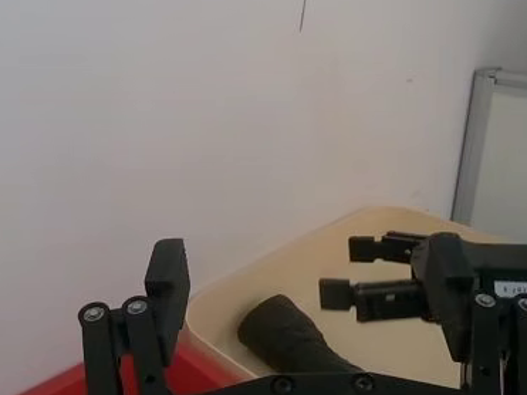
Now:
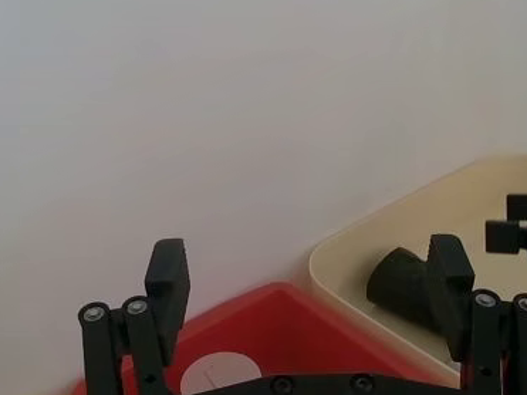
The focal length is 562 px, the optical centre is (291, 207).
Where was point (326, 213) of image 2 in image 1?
[204, 266]
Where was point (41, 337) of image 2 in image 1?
out of view
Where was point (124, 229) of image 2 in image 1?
out of view
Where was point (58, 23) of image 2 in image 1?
out of view
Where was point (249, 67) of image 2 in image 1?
[122, 135]
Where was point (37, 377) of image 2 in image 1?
out of view
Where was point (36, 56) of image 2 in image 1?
out of view
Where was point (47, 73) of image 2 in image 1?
out of view
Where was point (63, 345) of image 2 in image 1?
out of view
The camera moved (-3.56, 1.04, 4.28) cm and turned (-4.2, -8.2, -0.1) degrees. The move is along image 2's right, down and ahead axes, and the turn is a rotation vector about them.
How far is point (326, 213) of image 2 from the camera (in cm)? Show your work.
Match in image 1: (204, 266)
Lens distortion: small
Corrected for the turn = (204, 266) rotated by (4.2, 8.2, 0.1) degrees = (285, 224)
Shift in x = 285 - 326 = -41 px
Pixels from centre = 285 - 291 = -6 px
Depth = (focal length * move right - pixels from centre * move ahead) / shift = (562 * (-3.56) - (-6) * 4.28) / (-41) = (-2000.72 - (-25.68)) / (-41) = -1975.04 / (-41) = 48.2 cm
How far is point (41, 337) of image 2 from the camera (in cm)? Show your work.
Match in image 1: out of view, so can't triangulate
Estimated depth: about 33.4 cm
